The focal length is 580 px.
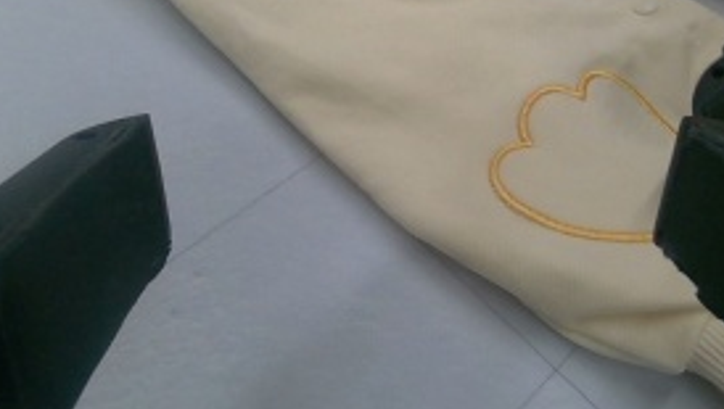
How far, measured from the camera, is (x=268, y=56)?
184 mm

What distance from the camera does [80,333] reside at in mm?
74

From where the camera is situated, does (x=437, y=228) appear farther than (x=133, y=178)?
Yes

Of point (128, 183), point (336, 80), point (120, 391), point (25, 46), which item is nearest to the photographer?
point (128, 183)

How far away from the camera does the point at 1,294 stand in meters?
0.062

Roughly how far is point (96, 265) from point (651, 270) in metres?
0.126

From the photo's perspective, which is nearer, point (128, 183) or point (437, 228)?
point (128, 183)

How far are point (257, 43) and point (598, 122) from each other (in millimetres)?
109

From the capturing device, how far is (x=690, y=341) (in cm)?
13.6

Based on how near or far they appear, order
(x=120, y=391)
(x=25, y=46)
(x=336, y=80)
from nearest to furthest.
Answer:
(x=120, y=391) → (x=336, y=80) → (x=25, y=46)

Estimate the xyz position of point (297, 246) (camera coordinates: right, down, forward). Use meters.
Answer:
(-0.019, 0.012, 0.167)

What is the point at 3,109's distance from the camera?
7.40 inches

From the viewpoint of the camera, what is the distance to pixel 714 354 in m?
0.135

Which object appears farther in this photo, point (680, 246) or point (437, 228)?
point (437, 228)

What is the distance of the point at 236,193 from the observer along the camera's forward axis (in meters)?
0.175

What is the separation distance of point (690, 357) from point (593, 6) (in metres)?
0.121

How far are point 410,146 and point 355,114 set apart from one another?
20 millimetres

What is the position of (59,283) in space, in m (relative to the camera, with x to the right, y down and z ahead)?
(-0.037, 0.010, 0.070)

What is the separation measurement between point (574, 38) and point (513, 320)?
0.096 metres

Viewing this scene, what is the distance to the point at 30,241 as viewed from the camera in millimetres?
65

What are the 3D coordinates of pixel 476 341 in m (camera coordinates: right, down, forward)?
(0.031, 0.037, 0.154)

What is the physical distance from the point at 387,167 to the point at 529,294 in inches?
2.09

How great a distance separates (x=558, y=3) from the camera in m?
0.196
